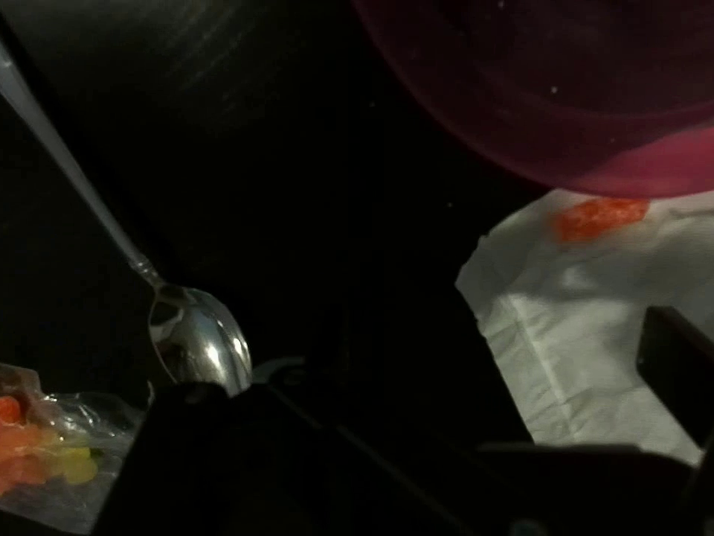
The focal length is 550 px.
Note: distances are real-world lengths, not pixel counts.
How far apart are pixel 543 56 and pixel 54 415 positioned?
22.2cm

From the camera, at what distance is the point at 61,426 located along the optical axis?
0.228m

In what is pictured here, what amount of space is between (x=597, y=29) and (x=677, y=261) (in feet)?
0.301

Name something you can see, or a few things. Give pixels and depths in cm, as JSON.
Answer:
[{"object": "metal spoon", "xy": [198, 339], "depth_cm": 20.6}, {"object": "purple plate", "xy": [688, 167], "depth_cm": 16.8}]

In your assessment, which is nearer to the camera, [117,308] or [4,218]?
[4,218]

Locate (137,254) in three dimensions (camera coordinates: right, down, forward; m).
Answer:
(-0.076, -0.005, 0.196)

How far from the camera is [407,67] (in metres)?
0.147

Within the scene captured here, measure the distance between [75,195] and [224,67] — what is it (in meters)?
0.070

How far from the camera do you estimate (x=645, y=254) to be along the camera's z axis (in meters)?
0.194

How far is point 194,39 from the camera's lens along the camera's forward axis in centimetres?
16.1

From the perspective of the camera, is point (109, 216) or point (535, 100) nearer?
point (535, 100)

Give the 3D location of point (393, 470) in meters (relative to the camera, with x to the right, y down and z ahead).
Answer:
(0.006, 0.031, 0.082)

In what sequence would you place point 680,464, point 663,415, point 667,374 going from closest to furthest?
point 680,464 → point 667,374 → point 663,415

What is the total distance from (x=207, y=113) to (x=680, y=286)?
18.0 cm

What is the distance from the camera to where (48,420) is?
0.228 meters

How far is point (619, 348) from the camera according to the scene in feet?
0.718

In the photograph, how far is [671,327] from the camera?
0.453ft

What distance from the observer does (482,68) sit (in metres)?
0.160
